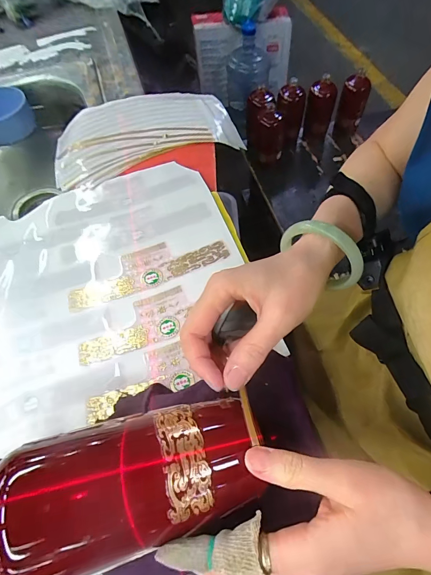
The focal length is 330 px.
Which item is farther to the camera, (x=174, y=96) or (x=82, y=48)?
(x=82, y=48)

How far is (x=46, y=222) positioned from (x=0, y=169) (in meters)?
0.28

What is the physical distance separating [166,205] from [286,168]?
0.74 m

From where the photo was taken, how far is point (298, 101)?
1.02 metres

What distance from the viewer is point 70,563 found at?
183mm

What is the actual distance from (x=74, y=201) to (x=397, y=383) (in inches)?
18.43

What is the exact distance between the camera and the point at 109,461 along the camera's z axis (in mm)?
198

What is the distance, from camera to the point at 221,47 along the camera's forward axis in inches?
64.37

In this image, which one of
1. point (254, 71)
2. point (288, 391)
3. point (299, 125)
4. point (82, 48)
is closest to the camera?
point (288, 391)

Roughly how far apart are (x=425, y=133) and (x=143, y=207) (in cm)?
32.9

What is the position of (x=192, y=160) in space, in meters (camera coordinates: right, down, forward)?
(-0.031, -0.183, 0.498)

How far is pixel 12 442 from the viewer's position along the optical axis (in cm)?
32.1

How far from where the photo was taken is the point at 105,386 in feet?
1.10

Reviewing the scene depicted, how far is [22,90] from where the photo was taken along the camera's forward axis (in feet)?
2.13

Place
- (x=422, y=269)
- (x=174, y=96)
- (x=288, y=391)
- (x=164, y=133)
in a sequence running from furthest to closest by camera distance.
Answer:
(x=174, y=96)
(x=164, y=133)
(x=288, y=391)
(x=422, y=269)

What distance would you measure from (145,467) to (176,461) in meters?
0.02

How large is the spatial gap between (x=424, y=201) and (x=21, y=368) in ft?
1.35

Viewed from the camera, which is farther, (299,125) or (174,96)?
(299,125)

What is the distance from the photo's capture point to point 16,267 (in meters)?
0.42

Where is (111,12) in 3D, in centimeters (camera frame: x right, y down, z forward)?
(-22.2, -59.9, 77.7)

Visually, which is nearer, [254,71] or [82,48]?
[82,48]

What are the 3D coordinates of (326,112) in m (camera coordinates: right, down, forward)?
(0.360, -0.551, 1.052)

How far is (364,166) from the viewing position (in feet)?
1.15
